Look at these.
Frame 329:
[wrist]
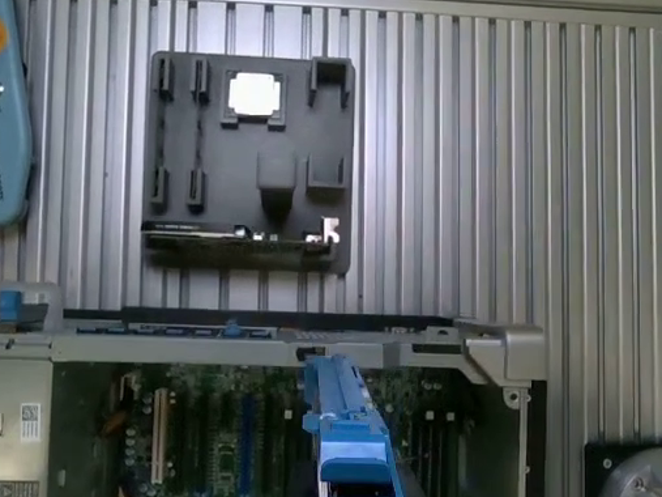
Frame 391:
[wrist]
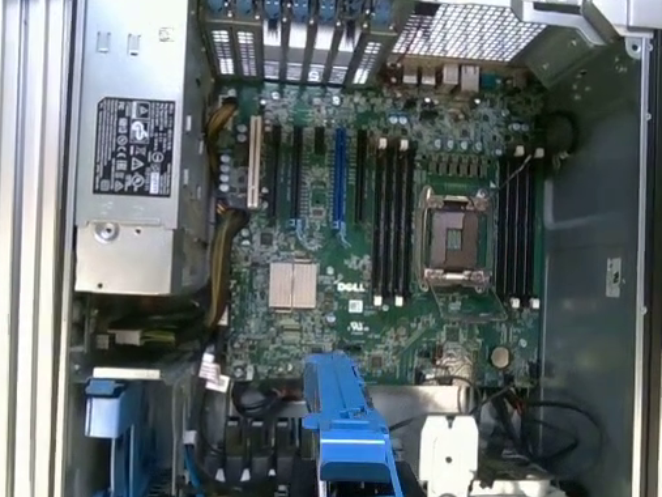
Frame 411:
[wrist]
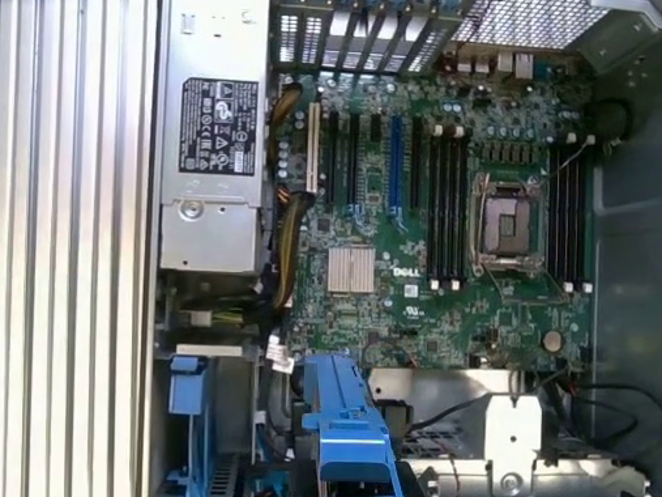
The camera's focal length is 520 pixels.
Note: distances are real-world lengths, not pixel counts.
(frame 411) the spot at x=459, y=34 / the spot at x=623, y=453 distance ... 16.0 inches
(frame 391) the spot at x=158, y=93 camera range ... 13.4 inches
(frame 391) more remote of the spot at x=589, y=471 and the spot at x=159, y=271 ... the spot at x=589, y=471
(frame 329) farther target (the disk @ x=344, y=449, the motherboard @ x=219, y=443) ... the motherboard
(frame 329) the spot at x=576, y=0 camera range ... 23.1 inches
